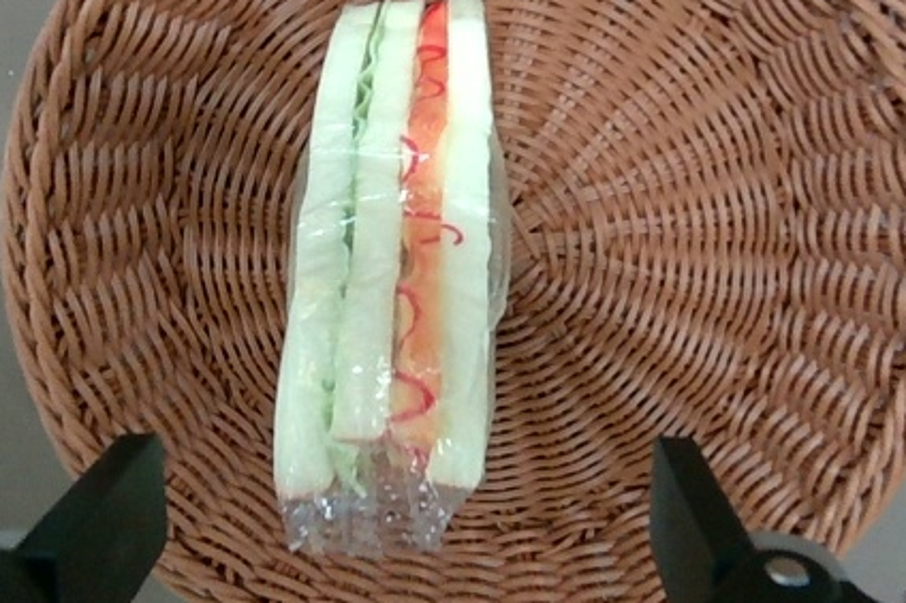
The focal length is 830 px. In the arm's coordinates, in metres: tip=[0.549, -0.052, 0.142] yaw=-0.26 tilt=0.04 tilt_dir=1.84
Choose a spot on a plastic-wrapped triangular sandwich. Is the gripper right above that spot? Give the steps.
Plastic-wrapped triangular sandwich: at (389, 261)
Where the gripper would land: (422, 407)
Offset right in the picture ≈ -0.009 m
Offset up in the picture ≈ 0.028 m
Picture right, in the arm's axes = (cos(yaw), sin(yaw)) = (cos(-0.26), sin(-0.26)) = (0.966, -0.257)
Picture up, in the arm's axes = (-sin(yaw), cos(yaw)) = (0.257, 0.966)
Move = offset right × picture right + offset up × picture up = -0.009 × (0.966, -0.257) + 0.028 × (0.257, 0.966) = (-0.001, 0.029) m
New position = tip + move = (0.549, -0.052) + (-0.001, 0.029) = (0.548, -0.023) m
Distance to move = √((-0.001)² + 0.029²) = 0.029 m
Lined up (within 0.02 m)? 0.029 ≥ 0.02, so no
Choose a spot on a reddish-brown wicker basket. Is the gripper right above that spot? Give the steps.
Reddish-brown wicker basket: at (791, 88)
Where the gripper would land: (422, 407)
Offset right in the picture ≈ 0.116 m
Offset up in the picture ≈ 0.067 m
Picture right, in the arm's axes = (cos(yaw), sin(yaw)) = (cos(-0.26), sin(-0.26)) = (0.966, -0.257)
Picture up, in the arm's axes = (-sin(yaw), cos(yaw)) = (0.257, 0.966)
Move = offset right × picture right + offset up × picture up = 0.116 × (0.966, -0.257) + 0.067 × (0.257, 0.966) = (0.129, 0.035) m
New position = tip + move = (0.549, -0.052) + (0.129, 0.035) = (0.678, -0.017) m
Distance to move = √(0.129² + 0.035²) = 0.134 m
Lined up (within 0.02 m)? 0.134 ≥ 0.02, so no
